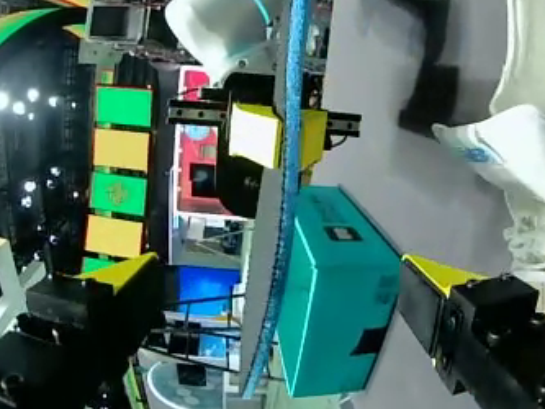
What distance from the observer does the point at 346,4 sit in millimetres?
771

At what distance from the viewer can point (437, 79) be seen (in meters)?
0.405

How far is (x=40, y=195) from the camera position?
6032mm

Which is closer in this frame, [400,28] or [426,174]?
[426,174]

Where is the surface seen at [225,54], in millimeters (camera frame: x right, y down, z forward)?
(-55, -163, 355)

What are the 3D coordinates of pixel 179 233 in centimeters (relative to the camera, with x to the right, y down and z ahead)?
(-206.6, 68.3, 754.9)

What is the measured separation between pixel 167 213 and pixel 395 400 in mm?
7504

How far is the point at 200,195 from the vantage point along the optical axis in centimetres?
722.8

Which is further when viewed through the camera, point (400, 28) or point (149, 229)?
point (149, 229)

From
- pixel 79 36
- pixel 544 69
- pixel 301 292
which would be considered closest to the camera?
pixel 544 69

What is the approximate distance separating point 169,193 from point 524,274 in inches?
301.02

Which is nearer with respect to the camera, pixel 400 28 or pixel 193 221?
pixel 400 28

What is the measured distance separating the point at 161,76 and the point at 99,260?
14.708ft

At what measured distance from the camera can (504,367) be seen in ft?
0.156

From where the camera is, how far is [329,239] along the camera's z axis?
549 millimetres

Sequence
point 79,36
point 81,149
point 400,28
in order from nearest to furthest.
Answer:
point 400,28
point 79,36
point 81,149

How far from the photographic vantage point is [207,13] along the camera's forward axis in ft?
1.075

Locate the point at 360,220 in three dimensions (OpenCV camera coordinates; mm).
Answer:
(163, 32, 632)

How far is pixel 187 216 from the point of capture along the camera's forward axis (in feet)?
24.416

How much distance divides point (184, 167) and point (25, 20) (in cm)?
432.3

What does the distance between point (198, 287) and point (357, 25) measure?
25.388ft

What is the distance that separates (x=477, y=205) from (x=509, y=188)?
0.651 ft

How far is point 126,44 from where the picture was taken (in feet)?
6.703
